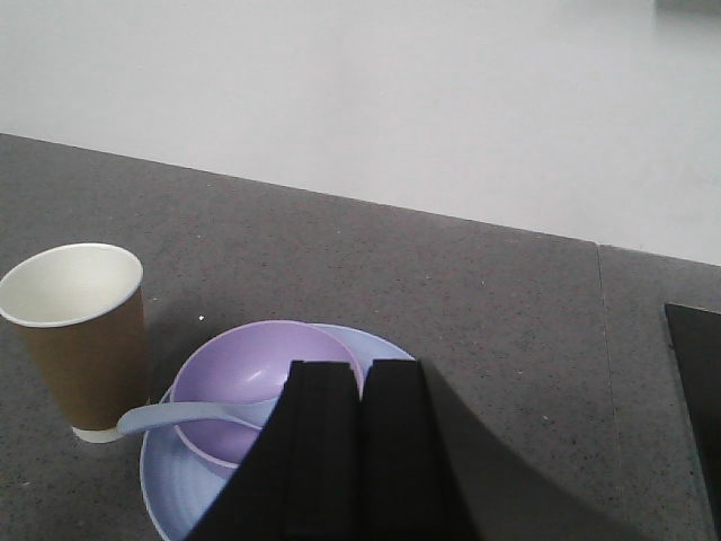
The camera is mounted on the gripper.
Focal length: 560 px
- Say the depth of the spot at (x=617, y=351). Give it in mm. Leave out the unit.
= 524
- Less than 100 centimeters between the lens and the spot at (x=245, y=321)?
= Yes
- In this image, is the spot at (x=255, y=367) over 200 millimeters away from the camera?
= Yes
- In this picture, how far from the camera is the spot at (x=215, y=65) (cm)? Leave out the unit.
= 70.4
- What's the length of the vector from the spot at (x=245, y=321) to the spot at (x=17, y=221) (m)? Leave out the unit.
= 0.338
